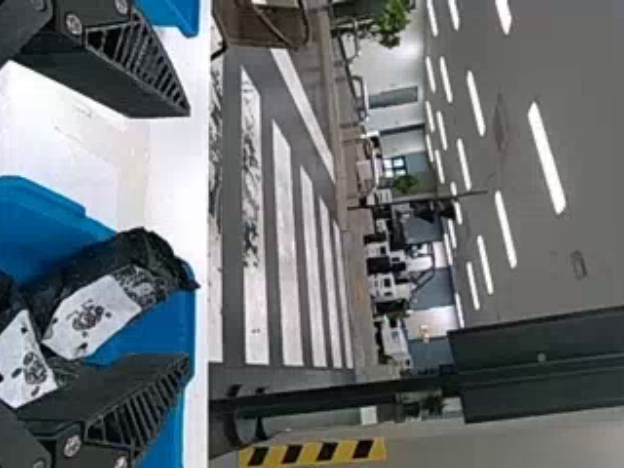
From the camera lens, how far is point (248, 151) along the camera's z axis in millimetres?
3222

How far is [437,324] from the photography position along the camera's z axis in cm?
737.5

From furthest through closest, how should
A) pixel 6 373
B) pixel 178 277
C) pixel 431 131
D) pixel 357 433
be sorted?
pixel 431 131
pixel 357 433
pixel 178 277
pixel 6 373

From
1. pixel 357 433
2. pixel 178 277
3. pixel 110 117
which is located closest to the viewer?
pixel 178 277

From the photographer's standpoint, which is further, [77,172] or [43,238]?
[77,172]

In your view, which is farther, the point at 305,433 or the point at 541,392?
the point at 305,433

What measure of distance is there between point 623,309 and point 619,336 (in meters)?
0.130

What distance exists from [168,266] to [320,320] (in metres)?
4.371

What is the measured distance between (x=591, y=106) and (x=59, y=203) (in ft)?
13.159

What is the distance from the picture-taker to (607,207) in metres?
3.253

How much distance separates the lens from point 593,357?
4.476 ft

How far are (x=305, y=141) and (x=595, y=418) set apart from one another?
164.82 inches

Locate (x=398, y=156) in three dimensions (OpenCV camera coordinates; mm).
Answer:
(1470, -1299, 7046)

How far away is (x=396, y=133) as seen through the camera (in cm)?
704.0

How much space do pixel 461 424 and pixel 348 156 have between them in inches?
210.92

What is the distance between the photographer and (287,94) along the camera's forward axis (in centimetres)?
475.7

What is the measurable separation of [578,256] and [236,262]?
330.5 cm

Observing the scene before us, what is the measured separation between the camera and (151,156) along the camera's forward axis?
562mm

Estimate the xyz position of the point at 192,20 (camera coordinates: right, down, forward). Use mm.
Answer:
(-159, -286, 576)

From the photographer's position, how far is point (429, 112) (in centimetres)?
692.8

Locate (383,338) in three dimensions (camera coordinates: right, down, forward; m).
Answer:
(1.283, 1.868, 7.514)

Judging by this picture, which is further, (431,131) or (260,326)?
(431,131)

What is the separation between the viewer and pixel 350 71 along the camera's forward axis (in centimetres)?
717.3
